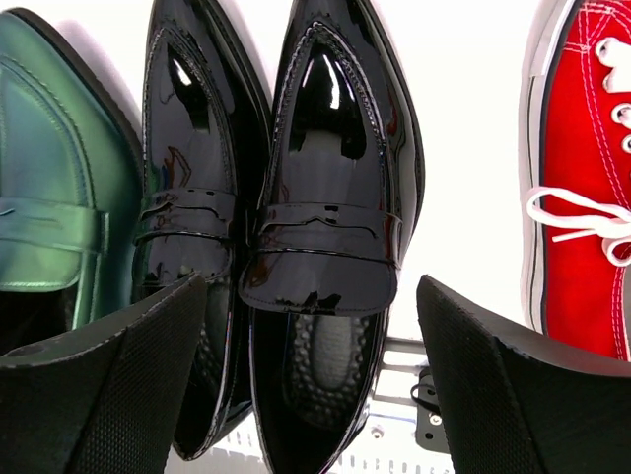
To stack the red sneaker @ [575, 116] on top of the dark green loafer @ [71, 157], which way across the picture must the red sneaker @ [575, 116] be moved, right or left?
Left.
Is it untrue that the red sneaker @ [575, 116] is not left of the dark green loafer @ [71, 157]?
No.
